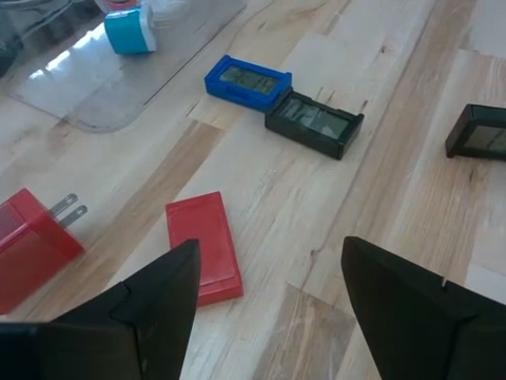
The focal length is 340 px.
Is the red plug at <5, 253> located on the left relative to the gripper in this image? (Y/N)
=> Y
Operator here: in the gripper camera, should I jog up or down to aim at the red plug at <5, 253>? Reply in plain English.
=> It has to go down to point at the red plug at <5, 253>.
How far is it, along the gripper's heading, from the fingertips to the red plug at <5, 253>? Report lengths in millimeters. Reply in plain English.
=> Still 52 mm.
